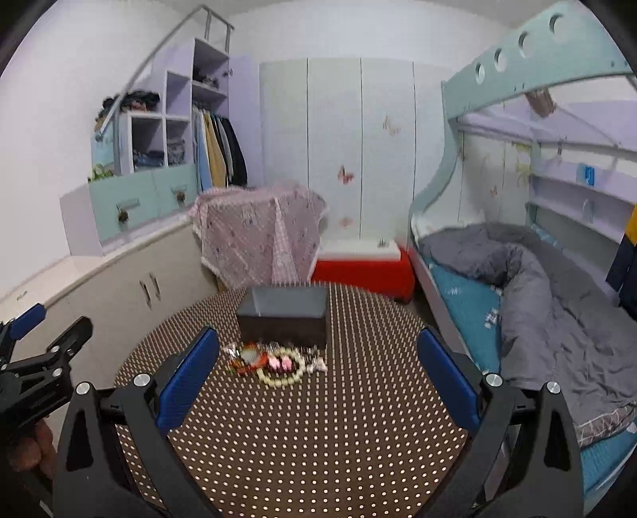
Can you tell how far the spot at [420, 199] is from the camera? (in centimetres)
about 168.0 cm
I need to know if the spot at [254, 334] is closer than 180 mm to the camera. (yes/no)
no
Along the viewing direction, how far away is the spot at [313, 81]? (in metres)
about 1.466 m
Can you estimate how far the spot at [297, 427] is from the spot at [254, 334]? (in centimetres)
about 17.5 cm
